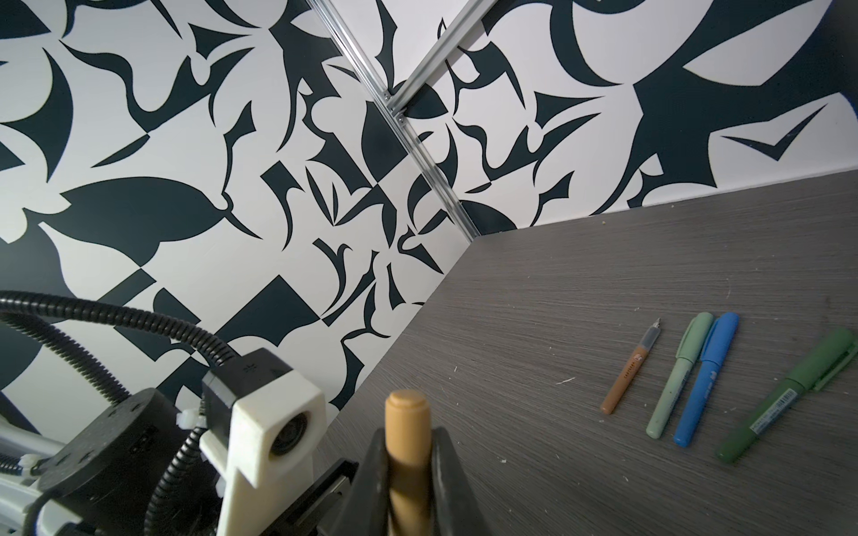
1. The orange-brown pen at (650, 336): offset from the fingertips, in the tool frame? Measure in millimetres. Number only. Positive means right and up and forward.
[+272, -124, +203]
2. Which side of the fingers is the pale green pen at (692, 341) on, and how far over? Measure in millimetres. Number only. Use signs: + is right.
+285
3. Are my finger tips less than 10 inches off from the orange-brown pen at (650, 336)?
No.
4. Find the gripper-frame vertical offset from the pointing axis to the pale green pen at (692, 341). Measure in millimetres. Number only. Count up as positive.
-105
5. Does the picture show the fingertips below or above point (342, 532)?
Above.
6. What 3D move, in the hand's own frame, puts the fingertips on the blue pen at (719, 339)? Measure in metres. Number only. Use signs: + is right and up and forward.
[+0.297, -0.095, +0.162]
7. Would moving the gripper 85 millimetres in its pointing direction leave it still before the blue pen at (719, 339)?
Yes.
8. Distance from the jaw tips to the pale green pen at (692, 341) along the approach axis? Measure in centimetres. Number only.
17.2
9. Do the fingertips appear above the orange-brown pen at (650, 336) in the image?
No.
